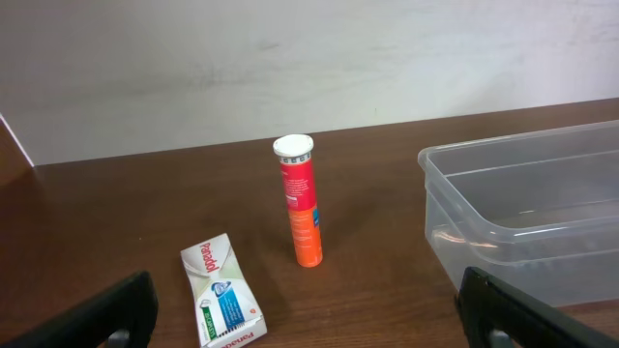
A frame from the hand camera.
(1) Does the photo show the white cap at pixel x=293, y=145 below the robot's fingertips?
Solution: no
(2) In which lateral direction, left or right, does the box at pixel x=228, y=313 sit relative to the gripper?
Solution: left
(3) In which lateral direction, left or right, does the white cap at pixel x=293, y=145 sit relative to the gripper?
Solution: left
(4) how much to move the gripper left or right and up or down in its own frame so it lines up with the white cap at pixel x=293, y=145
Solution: left: 1.4 cm and down: 2.3 cm
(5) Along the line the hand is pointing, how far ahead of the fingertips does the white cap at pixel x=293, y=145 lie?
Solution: about 18.0 cm
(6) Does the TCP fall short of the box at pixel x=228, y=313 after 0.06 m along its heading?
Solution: yes
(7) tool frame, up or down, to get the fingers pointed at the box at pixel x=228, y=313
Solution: down
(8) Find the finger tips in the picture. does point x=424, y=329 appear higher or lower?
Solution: lower
